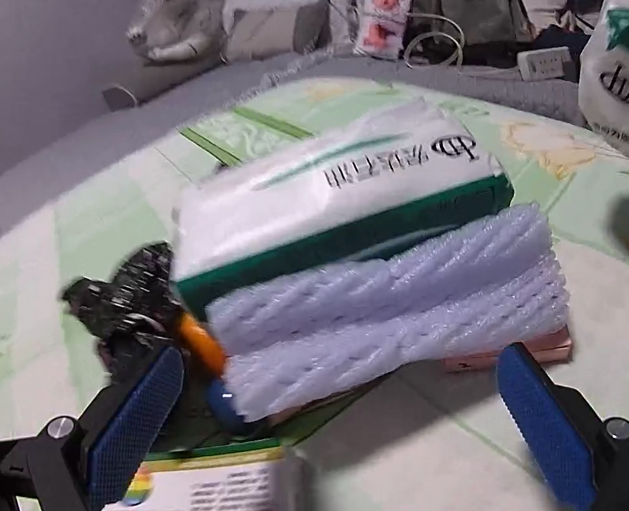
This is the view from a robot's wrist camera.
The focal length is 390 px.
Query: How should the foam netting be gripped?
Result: Gently, since it squashes easily.
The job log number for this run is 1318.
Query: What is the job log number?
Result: The job log number is 1318.
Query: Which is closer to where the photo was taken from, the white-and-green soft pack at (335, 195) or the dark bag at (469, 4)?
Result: The white-and-green soft pack
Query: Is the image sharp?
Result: No, it's somewhat blurry.
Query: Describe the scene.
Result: A white and green pack with printed characters lies on a pale green and cream patterned cloth, with pale foam netting in front of it. Crumpled black plastic, something orange and a box are nearby, between two blue-padded gripper fingers. Bags and a white cable are in the background.
